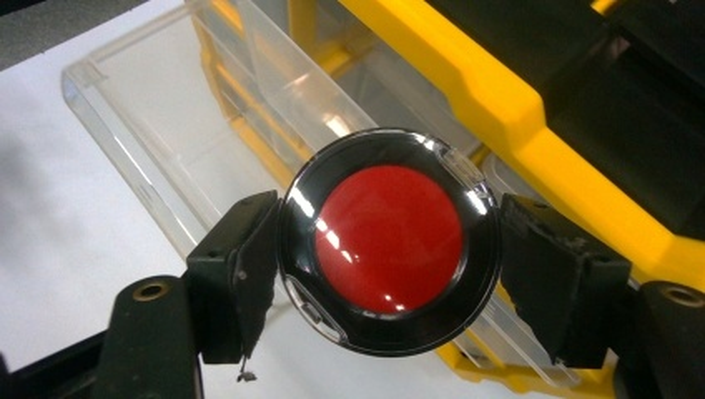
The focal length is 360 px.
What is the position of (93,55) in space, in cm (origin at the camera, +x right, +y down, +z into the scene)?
(-9.3, -5.2, 13.0)

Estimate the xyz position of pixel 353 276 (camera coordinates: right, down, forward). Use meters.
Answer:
(0.000, 0.019, 0.086)

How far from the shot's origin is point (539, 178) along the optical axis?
0.381ft

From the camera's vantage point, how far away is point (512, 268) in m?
0.089

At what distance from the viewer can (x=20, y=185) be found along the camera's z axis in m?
0.404

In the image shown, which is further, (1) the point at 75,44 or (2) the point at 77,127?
(1) the point at 75,44

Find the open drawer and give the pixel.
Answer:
(167, 125)

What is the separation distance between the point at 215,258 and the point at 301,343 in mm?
339

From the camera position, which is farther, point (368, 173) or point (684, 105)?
point (684, 105)

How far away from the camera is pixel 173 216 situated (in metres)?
0.115

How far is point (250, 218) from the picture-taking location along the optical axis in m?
0.083

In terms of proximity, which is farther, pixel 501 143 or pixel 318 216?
pixel 501 143

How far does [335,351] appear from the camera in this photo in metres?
0.375

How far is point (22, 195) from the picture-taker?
0.400 meters

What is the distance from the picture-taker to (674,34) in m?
0.129

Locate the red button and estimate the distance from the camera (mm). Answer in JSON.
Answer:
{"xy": [388, 240], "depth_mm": 85}

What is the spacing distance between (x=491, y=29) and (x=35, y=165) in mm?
506

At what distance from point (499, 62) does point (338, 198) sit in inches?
2.93

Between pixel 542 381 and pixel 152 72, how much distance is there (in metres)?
0.277
